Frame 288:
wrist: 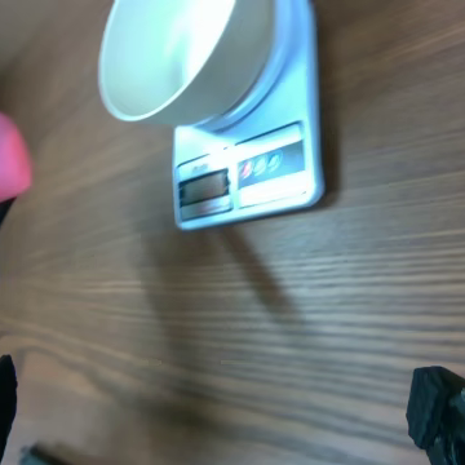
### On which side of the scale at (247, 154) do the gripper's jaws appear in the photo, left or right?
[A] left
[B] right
[A] left

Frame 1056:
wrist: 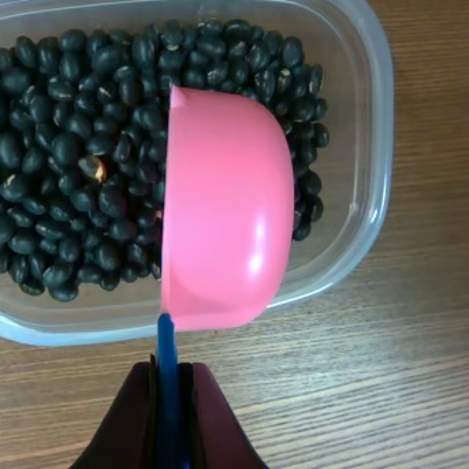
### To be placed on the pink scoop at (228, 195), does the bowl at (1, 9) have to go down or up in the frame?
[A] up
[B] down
[B] down

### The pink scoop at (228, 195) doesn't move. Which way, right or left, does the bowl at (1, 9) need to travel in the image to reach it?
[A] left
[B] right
[B] right

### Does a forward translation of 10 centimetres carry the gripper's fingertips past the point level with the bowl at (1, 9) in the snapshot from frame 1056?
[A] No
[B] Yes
[B] Yes

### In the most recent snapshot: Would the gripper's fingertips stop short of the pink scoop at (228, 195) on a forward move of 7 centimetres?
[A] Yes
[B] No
[B] No

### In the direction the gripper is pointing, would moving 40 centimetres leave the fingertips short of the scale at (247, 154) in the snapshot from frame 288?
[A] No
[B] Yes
[A] No

